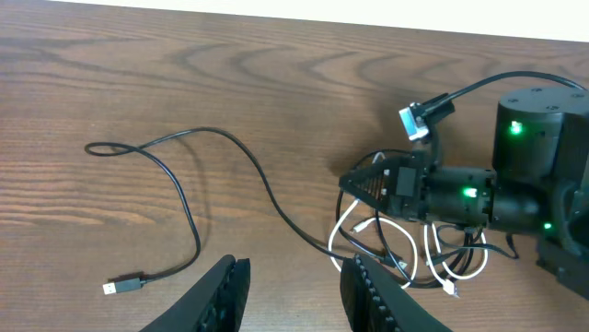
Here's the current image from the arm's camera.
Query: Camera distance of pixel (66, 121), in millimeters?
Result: 401 mm
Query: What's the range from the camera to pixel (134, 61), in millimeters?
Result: 447 mm
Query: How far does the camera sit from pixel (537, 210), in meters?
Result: 0.236 m
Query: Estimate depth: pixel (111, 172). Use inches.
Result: 15.2 in
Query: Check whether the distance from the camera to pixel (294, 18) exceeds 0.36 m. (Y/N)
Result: Y
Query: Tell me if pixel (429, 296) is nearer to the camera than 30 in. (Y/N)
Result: Y
